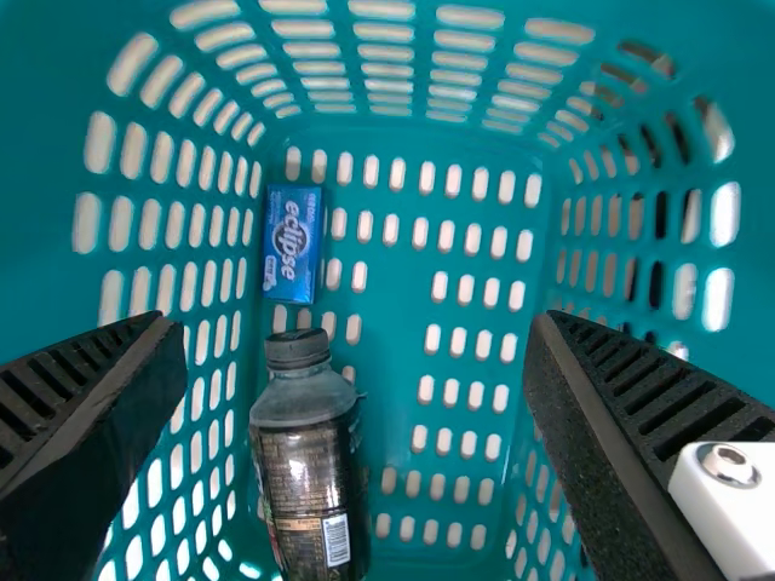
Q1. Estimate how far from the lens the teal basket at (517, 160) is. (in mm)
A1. Approx. 314 millimeters.

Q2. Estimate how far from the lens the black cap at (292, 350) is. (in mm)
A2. Approx. 281 millimeters.

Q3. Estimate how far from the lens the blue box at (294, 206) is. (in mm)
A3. Approx. 302 millimeters.

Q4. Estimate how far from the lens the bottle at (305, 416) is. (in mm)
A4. Approx. 275 millimeters.

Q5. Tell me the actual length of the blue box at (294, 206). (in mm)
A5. Approx. 75 millimeters.

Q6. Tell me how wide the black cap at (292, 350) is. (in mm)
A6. Approx. 24 millimeters.

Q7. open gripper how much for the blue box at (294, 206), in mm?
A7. Approx. 38 millimeters.

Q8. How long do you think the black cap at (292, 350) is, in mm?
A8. Approx. 39 millimeters.

